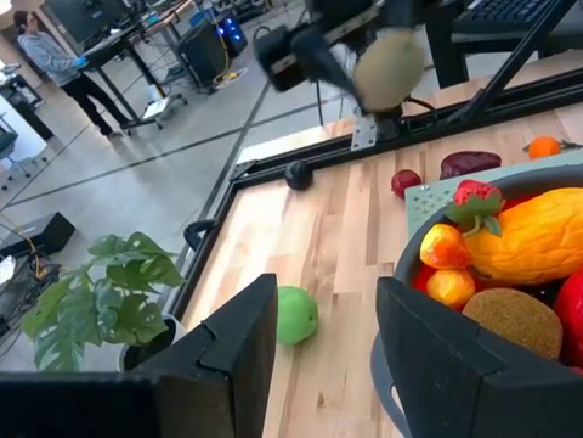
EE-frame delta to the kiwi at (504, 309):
11.3 cm right / 6.9 cm down / 9.9 cm forward.
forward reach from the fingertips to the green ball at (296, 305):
33.9 cm.
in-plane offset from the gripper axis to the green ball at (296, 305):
0.4 cm left / 21.5 cm down.
